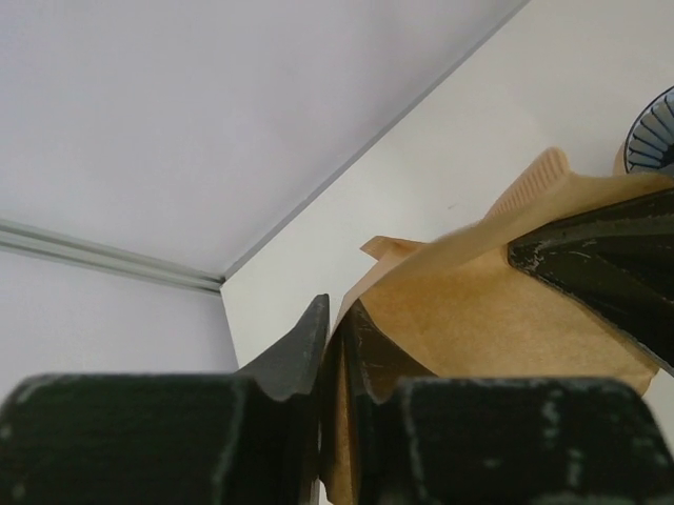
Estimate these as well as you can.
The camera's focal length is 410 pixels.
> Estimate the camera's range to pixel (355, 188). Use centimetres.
Approximately 65.0 centimetres.
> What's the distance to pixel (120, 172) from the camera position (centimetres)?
The depth is 56.4 centimetres.
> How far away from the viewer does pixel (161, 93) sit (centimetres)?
It's roughly 49.5 centimetres from the lens.
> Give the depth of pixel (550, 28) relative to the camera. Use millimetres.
Looks like 514 millimetres.
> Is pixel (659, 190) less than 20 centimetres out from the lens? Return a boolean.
True
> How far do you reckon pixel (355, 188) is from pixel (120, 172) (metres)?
Estimated: 0.338 metres.
